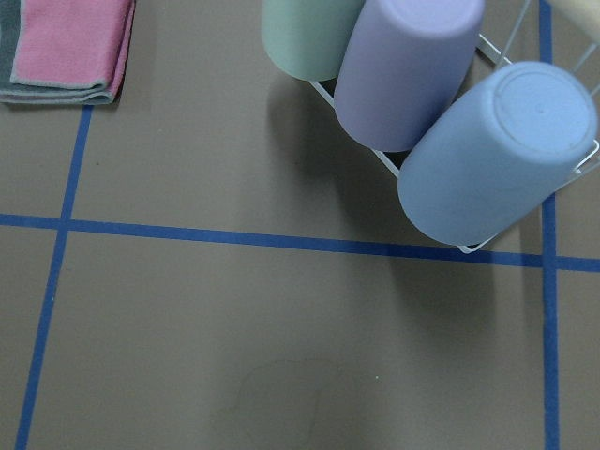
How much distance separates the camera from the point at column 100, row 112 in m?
0.397
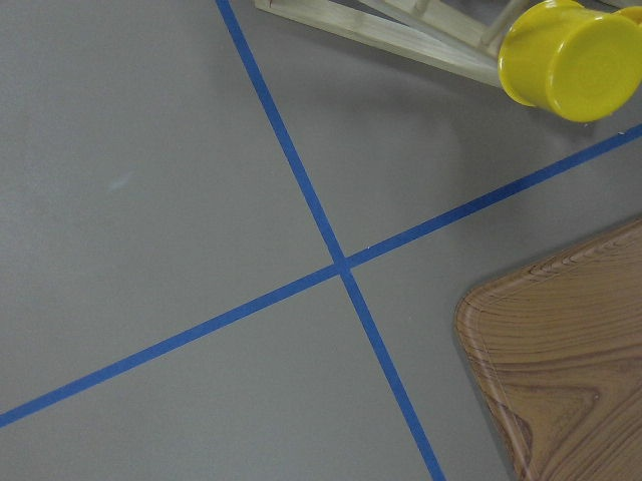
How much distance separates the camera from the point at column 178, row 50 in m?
0.391
